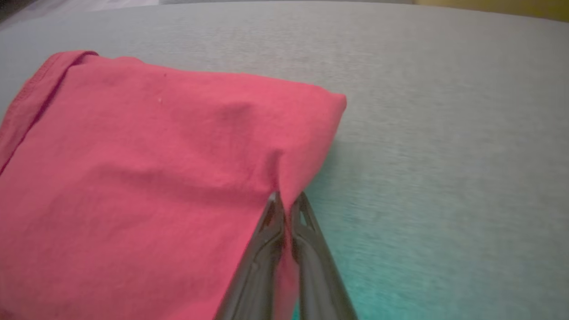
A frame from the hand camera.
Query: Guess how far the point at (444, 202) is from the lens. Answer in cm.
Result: 12.8 centimetres
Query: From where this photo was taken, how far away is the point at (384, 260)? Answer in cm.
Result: 11.4 centimetres
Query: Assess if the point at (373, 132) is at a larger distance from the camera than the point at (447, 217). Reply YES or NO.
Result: YES
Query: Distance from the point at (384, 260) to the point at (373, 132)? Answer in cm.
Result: 8.6 centimetres
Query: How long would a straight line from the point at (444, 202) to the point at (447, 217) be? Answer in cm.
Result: 0.9 centimetres
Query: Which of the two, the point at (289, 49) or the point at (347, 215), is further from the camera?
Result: The point at (289, 49)
